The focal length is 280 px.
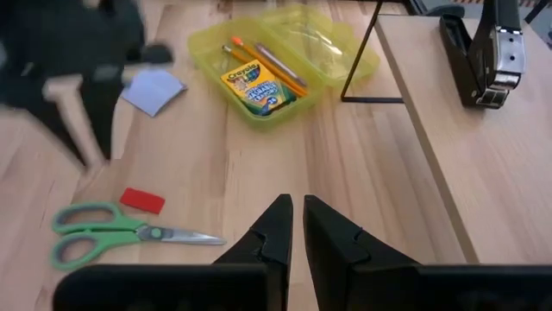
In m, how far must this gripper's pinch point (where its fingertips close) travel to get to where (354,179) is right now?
0.294

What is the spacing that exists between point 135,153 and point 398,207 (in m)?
0.364

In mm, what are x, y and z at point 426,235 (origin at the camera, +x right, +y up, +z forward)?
(191, -103, 359)

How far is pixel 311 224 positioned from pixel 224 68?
42.9 centimetres

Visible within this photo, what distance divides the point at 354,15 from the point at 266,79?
0.318 meters

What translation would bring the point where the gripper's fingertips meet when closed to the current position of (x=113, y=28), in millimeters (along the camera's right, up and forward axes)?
(-123, 105, 77)

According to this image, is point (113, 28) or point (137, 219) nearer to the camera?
point (113, 28)

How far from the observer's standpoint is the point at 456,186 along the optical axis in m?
0.232

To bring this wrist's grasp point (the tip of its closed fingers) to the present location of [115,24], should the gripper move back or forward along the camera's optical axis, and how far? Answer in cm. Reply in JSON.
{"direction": "forward", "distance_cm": 7.5}

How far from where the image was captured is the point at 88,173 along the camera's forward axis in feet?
1.167

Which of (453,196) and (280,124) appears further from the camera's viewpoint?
(280,124)

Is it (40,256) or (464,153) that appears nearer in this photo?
(464,153)

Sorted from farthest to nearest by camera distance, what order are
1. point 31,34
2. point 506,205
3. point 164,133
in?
point 164,133, point 506,205, point 31,34

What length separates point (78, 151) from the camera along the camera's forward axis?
230mm

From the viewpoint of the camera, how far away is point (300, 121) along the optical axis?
43.2 cm

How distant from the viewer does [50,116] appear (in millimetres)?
202

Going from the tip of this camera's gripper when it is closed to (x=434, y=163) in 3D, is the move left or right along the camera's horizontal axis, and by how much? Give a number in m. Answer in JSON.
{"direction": "right", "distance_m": 0.129}

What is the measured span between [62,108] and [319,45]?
1.459 feet

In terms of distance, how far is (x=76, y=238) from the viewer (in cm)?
30.5

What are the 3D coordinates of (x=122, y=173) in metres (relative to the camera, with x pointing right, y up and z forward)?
(-0.204, -0.022, 0.359)

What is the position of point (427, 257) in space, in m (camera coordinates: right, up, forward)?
(0.185, -0.126, 0.344)

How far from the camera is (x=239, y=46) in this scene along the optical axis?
0.491 metres

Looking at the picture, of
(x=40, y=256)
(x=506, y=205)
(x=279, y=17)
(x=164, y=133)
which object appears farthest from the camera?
(x=279, y=17)

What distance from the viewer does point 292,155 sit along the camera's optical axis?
1.302 feet

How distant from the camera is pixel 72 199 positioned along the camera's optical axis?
33.5cm

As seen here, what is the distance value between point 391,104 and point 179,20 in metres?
0.433

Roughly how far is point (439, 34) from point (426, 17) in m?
0.035
